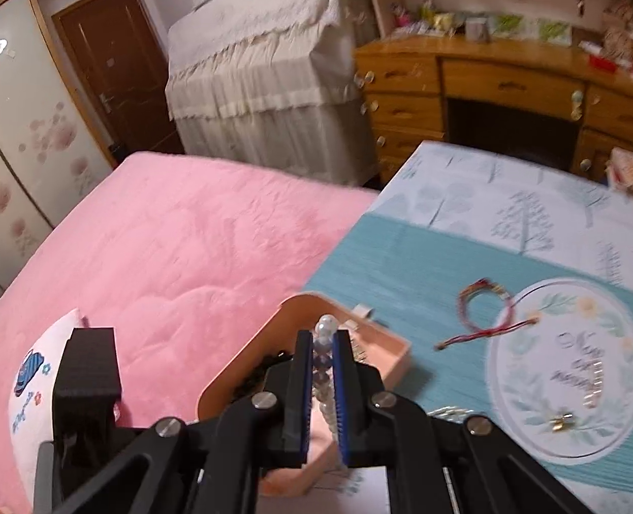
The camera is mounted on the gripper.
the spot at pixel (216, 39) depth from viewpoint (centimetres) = 136
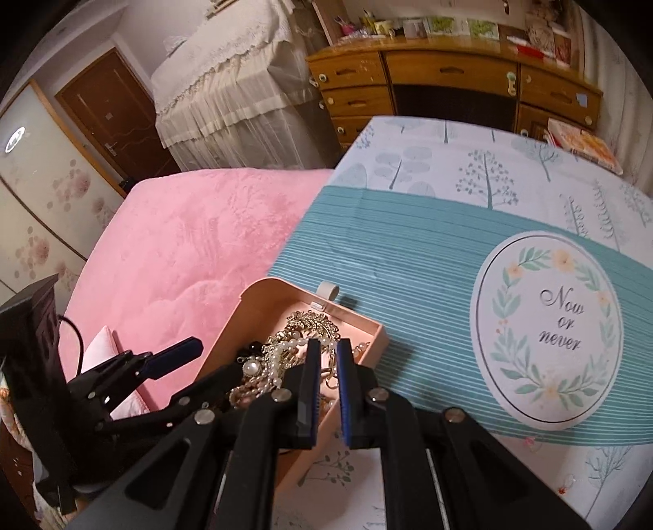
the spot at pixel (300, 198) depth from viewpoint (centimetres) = 54
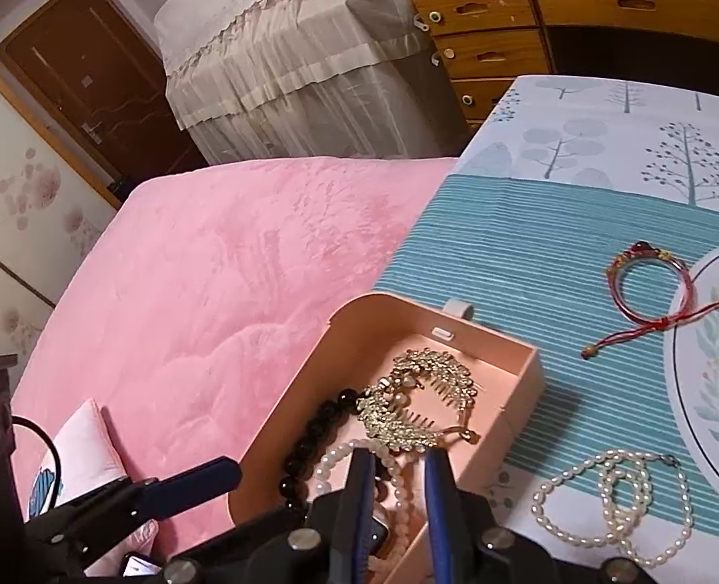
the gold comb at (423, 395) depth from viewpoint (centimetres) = 25
